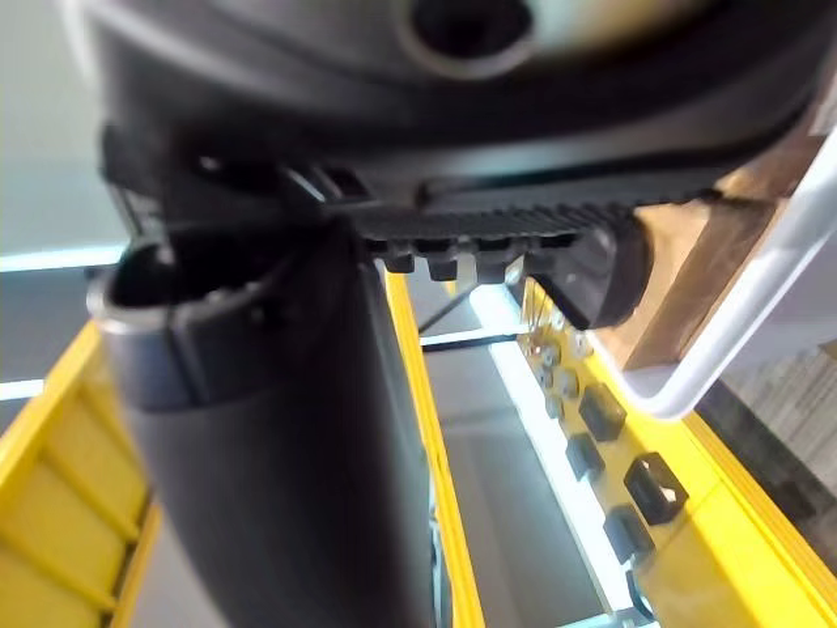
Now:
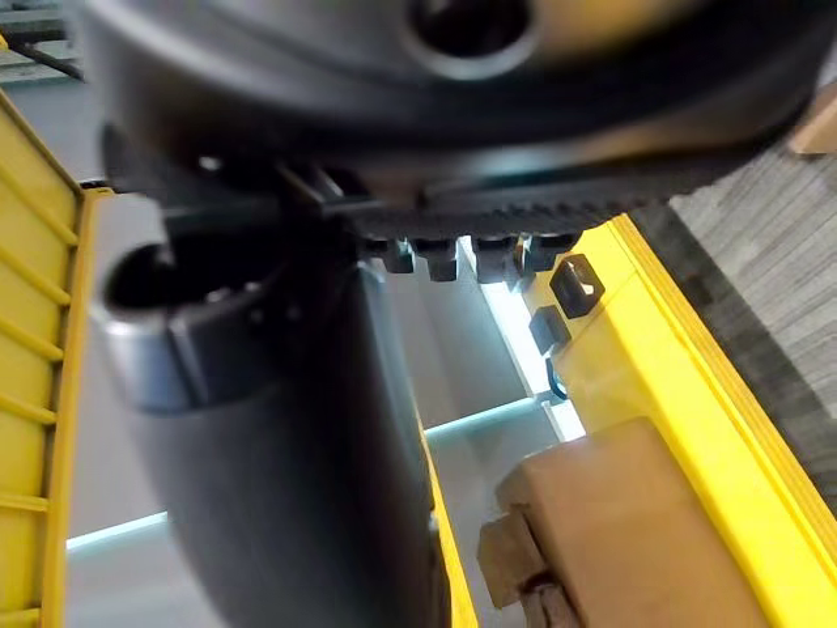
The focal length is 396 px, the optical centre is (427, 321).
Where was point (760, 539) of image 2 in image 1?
out of view
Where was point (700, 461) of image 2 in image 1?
out of view
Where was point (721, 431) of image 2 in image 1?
out of view
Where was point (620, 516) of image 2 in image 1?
out of view
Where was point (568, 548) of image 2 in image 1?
out of view
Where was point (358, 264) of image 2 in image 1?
on the gripper
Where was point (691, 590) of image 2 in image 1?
out of view
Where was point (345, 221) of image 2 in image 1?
on the gripper
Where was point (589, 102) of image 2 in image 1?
on the gripper
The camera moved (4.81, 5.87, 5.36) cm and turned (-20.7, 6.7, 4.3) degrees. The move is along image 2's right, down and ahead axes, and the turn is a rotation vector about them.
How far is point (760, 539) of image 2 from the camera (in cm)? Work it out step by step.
In image 1: out of view, so can't triangulate
Depth by eye: about 67.0 cm
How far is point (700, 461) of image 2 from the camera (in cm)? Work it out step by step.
In image 1: out of view, so can't triangulate
Depth by eye: about 76.9 cm
